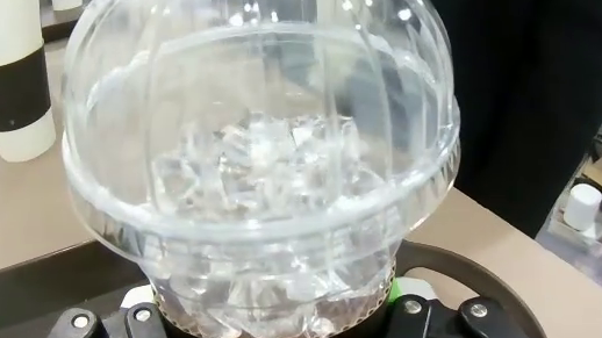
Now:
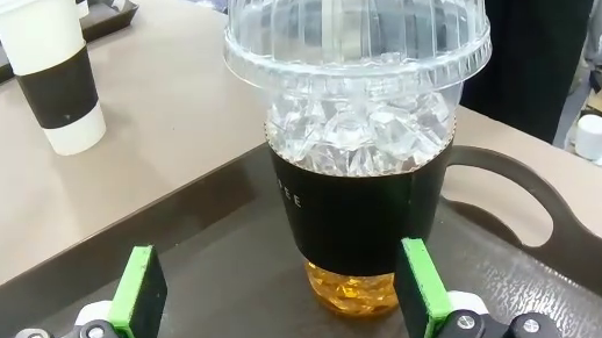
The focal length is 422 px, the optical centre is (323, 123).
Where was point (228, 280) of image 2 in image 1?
out of view
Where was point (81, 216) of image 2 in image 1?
[5, 237]
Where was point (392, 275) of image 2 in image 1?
out of view
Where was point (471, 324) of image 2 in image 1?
on the gripper
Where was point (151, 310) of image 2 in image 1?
on the gripper
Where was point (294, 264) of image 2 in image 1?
out of view
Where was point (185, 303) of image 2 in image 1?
out of view
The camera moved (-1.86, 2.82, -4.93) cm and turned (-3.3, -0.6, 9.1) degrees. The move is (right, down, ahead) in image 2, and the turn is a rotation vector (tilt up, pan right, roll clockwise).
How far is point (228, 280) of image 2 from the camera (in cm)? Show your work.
Match in image 1: out of view, so can't triangulate
Estimated depth ≈ 22.9 cm
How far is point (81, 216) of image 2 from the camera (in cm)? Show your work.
Match in image 1: (5, 237)
Lens distortion: too large to triangulate
Estimated depth ≈ 28.2 cm
